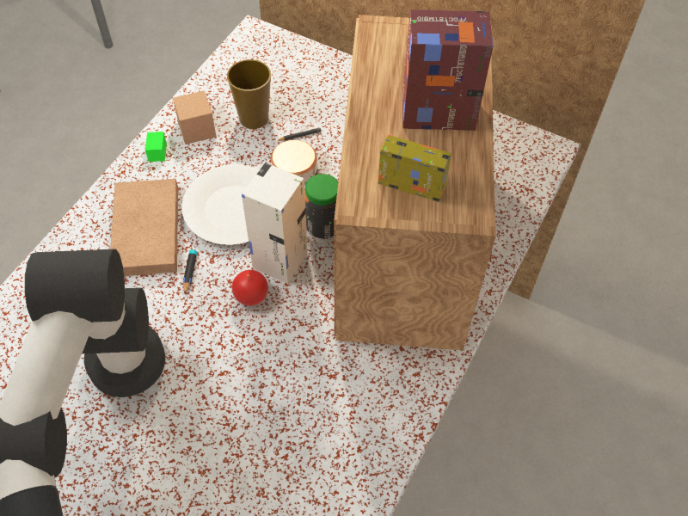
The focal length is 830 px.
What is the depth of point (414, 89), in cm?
110.0
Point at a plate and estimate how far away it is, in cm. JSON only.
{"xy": [218, 204], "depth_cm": 148.6}
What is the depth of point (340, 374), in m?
1.308
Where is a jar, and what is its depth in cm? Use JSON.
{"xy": [321, 205], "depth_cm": 136.8}
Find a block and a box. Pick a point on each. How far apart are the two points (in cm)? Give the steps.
Block: at (156, 146), depth ≈ 152.0 cm
Box: at (194, 117), depth ≈ 151.8 cm
Offset in the image plane ≈ 8.9 cm
Depth offset = 152.0 − 151.8 = 0.2 cm
Total distance = √(offset in the image plane² + depth offset²) = √(8.9² + 0.2²) = 8.9 cm
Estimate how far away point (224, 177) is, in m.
1.511
